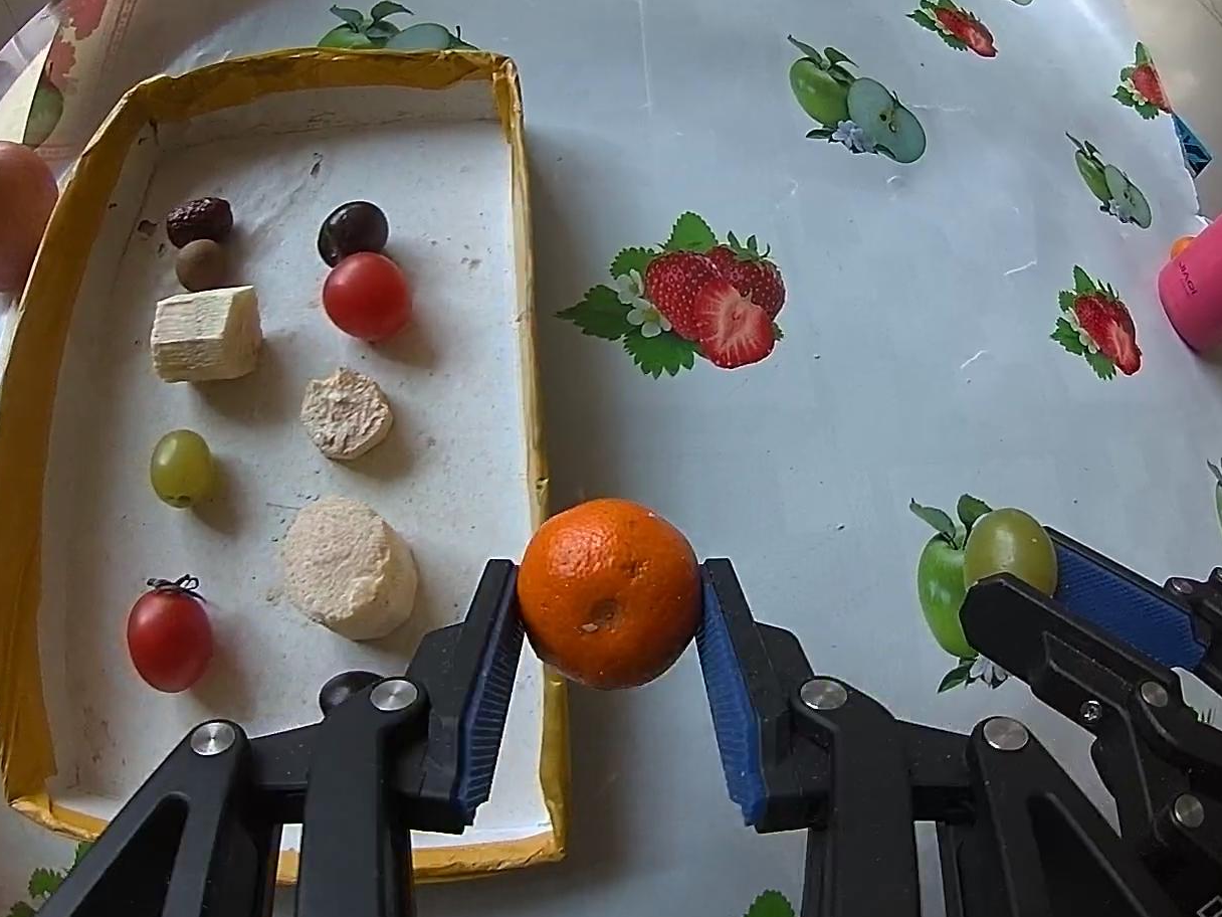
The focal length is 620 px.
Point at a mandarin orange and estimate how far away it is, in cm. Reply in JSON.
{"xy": [609, 589], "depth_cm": 10.2}
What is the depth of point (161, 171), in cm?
22.0
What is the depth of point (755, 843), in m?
0.163
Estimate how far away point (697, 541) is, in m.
0.204
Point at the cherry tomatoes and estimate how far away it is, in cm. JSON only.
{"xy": [365, 295], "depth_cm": 19.3}
